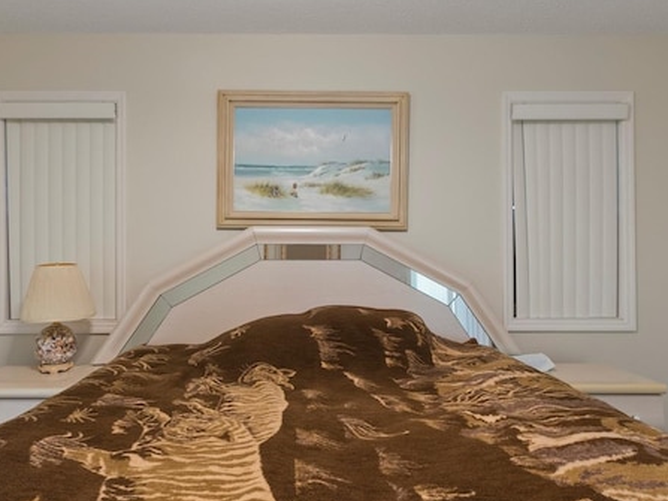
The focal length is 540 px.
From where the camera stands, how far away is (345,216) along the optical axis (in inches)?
114

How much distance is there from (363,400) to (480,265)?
4.89 feet

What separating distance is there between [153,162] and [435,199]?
5.05 feet

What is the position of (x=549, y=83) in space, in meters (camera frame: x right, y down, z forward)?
(1.16, -0.91, 2.96)

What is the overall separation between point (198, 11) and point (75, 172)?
41.9 inches

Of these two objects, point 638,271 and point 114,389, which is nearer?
point 114,389

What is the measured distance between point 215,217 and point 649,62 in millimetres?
2505

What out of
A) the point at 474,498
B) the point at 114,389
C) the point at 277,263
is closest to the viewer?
the point at 474,498

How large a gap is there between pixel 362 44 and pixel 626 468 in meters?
2.45

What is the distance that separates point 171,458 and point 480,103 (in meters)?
2.47

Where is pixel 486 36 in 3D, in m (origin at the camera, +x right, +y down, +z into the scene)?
(0.82, -1.16, 2.95)

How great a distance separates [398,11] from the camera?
2.63 m

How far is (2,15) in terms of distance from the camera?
263cm

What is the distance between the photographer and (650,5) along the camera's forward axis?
263 centimetres

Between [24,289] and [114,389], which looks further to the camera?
[24,289]

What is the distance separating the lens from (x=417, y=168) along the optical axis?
2935mm

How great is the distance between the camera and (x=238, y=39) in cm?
290

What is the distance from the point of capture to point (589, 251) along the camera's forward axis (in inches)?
117

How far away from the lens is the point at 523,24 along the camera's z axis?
2.81 metres

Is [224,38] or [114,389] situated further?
[224,38]

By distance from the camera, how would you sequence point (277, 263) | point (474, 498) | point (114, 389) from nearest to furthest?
1. point (474, 498)
2. point (114, 389)
3. point (277, 263)

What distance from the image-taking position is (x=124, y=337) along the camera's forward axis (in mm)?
2636

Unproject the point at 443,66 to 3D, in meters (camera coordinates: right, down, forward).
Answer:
(0.59, -0.99, 2.94)
